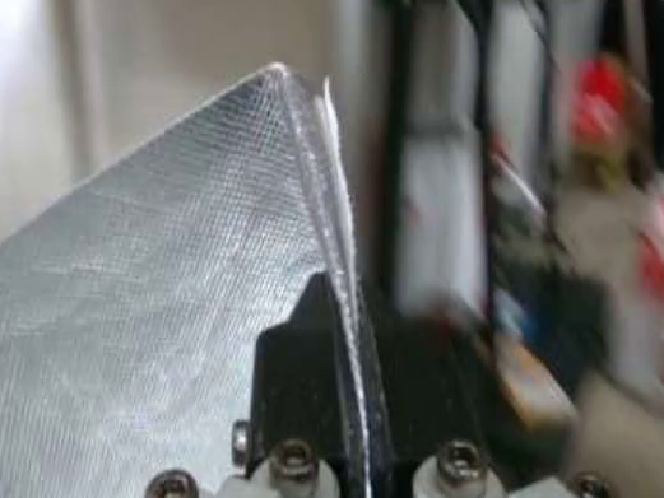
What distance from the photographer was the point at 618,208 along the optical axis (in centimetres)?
228.5

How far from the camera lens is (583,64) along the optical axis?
7.980ft

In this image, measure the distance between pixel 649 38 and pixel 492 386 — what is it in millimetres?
1871

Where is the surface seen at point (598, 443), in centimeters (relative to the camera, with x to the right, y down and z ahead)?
(48.3, 26.7, 114.8)

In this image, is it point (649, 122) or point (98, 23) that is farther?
point (649, 122)

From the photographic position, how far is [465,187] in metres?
1.140

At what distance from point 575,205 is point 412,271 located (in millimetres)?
1310

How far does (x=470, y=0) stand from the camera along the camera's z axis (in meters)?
0.954

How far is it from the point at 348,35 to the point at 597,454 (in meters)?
0.699

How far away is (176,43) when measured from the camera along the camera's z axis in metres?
1.045

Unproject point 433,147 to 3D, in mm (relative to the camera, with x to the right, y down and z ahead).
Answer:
(181, -136, 1138)

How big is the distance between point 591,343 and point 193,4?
0.899 metres

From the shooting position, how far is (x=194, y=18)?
1.017 meters

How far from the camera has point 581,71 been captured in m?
2.412

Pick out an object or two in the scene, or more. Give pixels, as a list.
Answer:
- foil sheet (121, 313)

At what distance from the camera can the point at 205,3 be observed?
3.284 ft

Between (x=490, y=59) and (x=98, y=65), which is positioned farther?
(x=98, y=65)

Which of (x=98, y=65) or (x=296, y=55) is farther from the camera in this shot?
(x=98, y=65)
